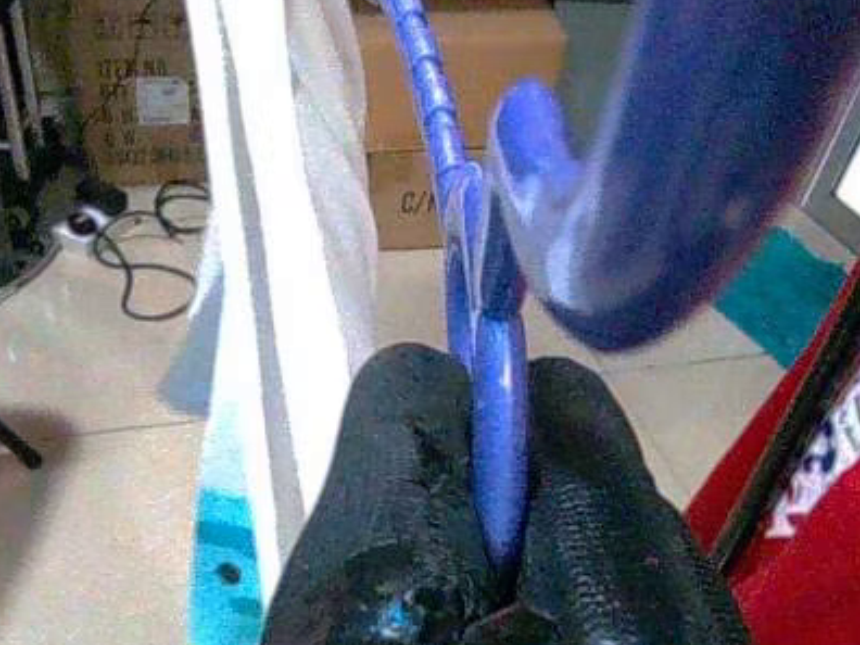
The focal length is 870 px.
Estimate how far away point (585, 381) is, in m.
0.083
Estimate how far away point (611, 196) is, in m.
0.061
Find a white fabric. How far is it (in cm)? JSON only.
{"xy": [289, 248], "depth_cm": 14.7}
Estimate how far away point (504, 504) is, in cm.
6.8
